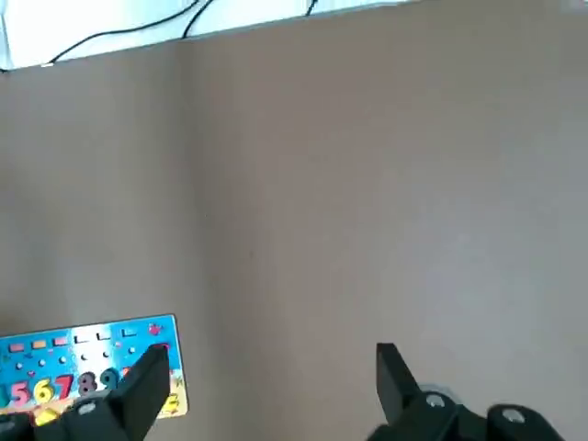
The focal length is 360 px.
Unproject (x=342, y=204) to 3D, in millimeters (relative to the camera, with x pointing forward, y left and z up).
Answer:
(622, -82, 31)

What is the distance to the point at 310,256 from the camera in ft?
2.04

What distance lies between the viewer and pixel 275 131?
2.025ft

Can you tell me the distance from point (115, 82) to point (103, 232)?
10.34 inches

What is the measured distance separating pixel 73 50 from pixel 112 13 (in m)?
0.10

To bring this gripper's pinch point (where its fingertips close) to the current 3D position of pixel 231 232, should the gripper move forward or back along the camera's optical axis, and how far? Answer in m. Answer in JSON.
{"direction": "forward", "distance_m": 0.464}

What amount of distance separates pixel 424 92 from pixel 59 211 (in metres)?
0.67

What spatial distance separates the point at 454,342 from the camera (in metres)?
0.63

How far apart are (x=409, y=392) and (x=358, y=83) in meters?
0.60

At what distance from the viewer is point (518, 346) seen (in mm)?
632

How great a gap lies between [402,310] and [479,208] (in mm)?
226

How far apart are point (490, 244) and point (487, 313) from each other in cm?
12.3

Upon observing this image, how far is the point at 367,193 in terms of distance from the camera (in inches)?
24.50

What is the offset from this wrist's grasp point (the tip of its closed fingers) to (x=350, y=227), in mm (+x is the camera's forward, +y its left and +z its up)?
(468, -105, 45)

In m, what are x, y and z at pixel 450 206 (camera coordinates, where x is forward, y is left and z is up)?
(0.625, -0.274, 0.028)

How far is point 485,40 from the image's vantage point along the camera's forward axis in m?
0.62

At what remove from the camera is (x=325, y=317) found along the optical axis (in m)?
0.63

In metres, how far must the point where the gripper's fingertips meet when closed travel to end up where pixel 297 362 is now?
0.51

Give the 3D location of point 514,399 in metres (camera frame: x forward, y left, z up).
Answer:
(0.633, -0.393, -0.318)

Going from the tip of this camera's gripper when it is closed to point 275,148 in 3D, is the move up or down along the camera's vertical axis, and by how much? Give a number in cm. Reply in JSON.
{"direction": "up", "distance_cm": 18.3}

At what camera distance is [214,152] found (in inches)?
24.27

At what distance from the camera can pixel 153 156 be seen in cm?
61.5
